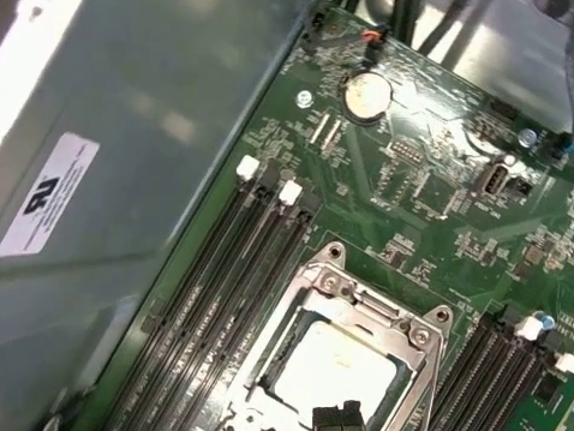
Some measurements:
Query: From where this photo was taken, how far away is the point at (383, 108)? Reply in plain English.
Result: 20.7 centimetres, roughly.
Query: closer one? the point at (127, 16) / the point at (554, 293)
Reply in plain English.
Result: The point at (127, 16) is nearer the lens.
Query: Who's closer to the camera, the point at (311, 5) or the point at (76, 171)? Reply in plain English.
Result: Looks like the point at (76, 171).
Query: Estimate the distance between the camera and the point at (524, 105). Reply in plain English.
Result: Around 22.2 centimetres.
